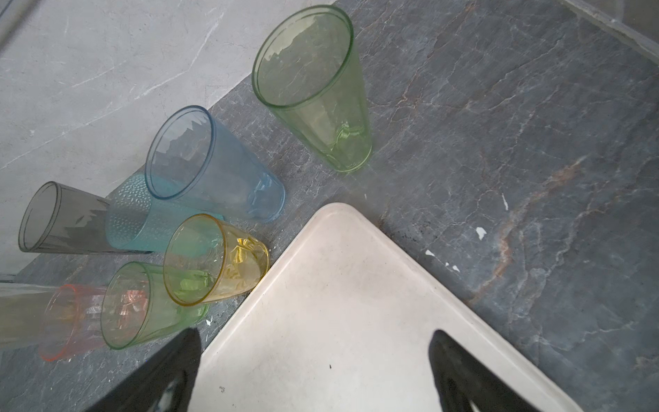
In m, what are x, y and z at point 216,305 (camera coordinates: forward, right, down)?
(0.308, -0.154, 0.125)

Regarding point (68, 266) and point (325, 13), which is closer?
point (325, 13)

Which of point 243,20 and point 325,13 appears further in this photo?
point 243,20

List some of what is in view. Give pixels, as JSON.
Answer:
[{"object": "tall green glass", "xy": [313, 90]}, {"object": "short amber glass", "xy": [219, 257]}]

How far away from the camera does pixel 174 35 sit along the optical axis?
1.103 feet

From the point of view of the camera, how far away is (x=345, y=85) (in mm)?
165

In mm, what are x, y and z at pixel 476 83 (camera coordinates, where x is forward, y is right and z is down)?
(261, 156, -122)

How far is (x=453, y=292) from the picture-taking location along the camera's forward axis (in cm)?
22.0

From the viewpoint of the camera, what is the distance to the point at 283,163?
1.082 ft

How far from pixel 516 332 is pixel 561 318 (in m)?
0.033

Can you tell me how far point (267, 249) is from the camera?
0.987 feet

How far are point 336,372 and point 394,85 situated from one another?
1.015 feet

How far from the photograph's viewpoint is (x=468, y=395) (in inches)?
2.91

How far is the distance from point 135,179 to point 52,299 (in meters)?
0.217

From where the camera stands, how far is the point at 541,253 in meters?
0.206

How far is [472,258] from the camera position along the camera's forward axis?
22.1 cm

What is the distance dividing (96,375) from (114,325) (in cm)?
20.6

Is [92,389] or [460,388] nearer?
[460,388]
